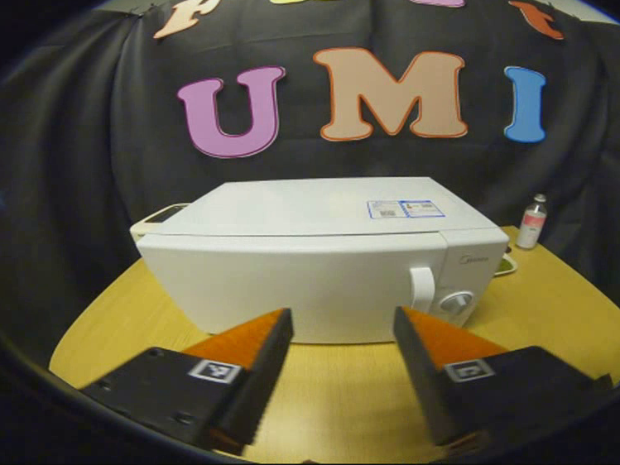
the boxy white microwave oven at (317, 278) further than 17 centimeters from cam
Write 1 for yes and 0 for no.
1
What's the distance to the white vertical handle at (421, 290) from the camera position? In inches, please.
Approximately 9.1 inches.
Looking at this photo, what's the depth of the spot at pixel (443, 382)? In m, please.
Around 0.065 meters.
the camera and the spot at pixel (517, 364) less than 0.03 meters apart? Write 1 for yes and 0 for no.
0
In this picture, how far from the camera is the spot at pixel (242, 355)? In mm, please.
The depth is 96 millimeters.
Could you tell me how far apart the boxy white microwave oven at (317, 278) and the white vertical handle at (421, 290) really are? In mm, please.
Looks like 103 millimeters.
